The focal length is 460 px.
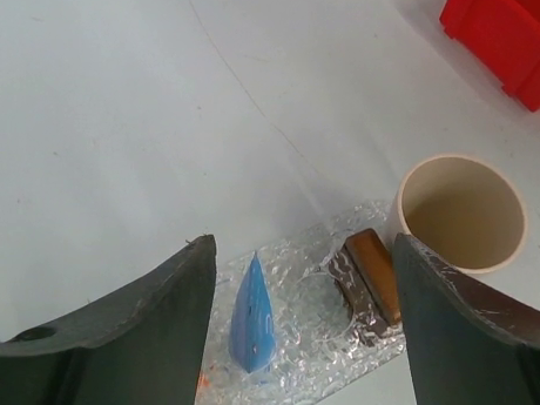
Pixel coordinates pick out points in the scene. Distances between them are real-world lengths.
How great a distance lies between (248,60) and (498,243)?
293mm

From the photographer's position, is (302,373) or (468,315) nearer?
(468,315)

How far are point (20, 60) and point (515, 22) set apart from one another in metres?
0.46

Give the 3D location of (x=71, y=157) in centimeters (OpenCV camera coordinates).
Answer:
(-16.6, -3.8, 39.8)

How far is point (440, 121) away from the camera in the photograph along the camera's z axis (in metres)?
0.42

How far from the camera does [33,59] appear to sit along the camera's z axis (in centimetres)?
44.6

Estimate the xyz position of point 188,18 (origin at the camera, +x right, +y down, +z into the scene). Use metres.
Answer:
(-0.083, -0.190, 0.476)

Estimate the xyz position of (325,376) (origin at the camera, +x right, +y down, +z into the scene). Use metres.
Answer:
(0.039, 0.119, 0.314)

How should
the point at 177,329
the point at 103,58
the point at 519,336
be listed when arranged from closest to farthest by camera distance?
the point at 519,336
the point at 177,329
the point at 103,58

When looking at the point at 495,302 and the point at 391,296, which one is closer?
the point at 495,302

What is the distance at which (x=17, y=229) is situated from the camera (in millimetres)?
368

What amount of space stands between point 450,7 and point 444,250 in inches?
10.67

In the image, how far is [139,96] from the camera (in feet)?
1.41

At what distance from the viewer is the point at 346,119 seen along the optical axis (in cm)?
42.2

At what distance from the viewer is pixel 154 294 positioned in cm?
10.3

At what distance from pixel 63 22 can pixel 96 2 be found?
40 mm

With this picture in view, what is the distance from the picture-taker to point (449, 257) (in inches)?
13.17

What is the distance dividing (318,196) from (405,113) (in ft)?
0.41

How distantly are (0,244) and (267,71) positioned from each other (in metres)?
0.27

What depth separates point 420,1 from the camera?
498mm

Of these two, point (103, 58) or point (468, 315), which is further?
point (103, 58)

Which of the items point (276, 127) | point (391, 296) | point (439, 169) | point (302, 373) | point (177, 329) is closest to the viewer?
point (177, 329)

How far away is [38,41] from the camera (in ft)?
1.50
